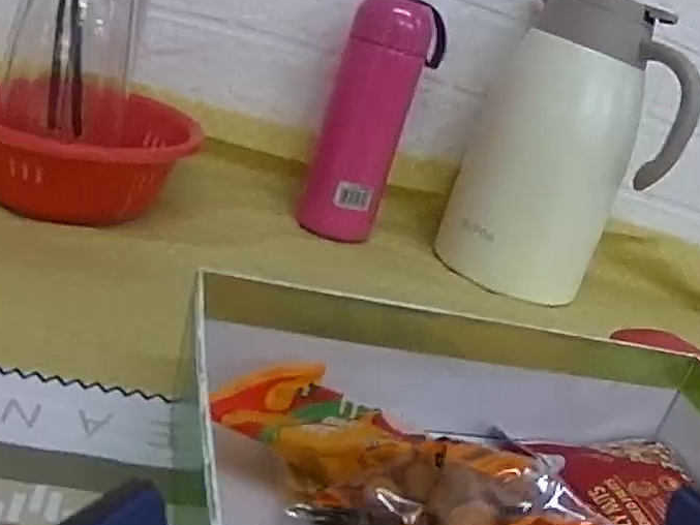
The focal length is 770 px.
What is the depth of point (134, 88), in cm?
58.9
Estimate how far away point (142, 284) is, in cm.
42.9
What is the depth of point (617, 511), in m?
0.335
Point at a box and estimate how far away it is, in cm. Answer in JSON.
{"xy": [442, 372], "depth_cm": 37.0}
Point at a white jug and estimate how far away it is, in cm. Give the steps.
Pixel: (556, 125)
Edge pixels: (490, 289), (651, 7)
Size in pixels = √((651 − 490)² + (289 − 7)²) = 325 px
Real size ≈ 26.1 cm
Distance from the camera = focal length × real size ÷ size in pixels = 770 × 26.1 ÷ 325 = 61.8 cm
